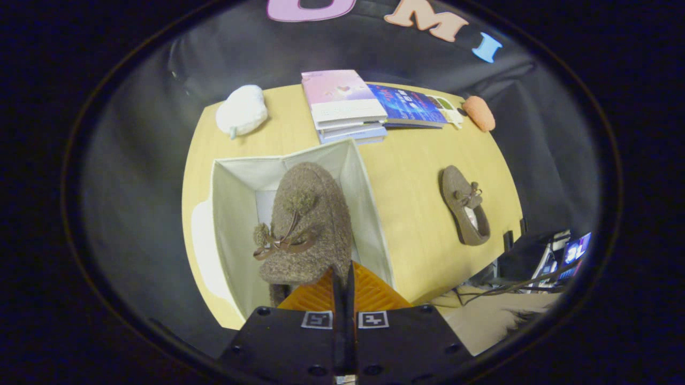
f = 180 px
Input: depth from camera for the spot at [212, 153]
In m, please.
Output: 0.371 m
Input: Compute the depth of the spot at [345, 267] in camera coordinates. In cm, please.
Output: 12.2 cm
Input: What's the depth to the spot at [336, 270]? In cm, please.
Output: 11.8 cm
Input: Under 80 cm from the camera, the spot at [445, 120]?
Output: Yes
